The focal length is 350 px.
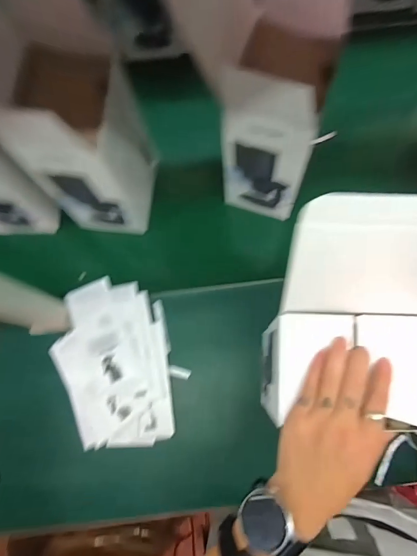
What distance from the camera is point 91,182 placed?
0.493 meters

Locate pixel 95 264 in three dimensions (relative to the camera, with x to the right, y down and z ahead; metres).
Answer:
(-0.236, -0.024, 0.752)

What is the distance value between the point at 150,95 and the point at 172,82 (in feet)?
0.151

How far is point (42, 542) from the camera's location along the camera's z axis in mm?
827

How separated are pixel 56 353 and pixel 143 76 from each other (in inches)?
20.01

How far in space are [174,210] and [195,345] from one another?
32.9cm

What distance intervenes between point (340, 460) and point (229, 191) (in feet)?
1.488

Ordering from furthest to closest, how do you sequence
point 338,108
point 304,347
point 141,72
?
point 338,108 > point 141,72 > point 304,347

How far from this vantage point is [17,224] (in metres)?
0.629

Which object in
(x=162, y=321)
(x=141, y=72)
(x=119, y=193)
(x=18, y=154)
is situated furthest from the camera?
(x=141, y=72)

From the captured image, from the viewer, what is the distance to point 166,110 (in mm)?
703

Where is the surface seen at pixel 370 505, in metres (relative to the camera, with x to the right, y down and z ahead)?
(0.204, 0.288, 0.402)

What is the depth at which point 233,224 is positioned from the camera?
0.801m

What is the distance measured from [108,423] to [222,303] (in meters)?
0.265

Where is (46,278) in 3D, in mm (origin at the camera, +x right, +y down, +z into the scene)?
(-320, 5, 715)

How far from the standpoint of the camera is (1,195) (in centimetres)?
53.7

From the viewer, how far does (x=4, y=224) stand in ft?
2.055

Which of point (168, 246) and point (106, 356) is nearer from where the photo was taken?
point (106, 356)

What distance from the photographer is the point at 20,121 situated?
0.435 metres

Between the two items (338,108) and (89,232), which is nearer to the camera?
(89,232)

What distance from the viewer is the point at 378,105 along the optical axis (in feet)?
3.780

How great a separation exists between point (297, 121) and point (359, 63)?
0.974 meters
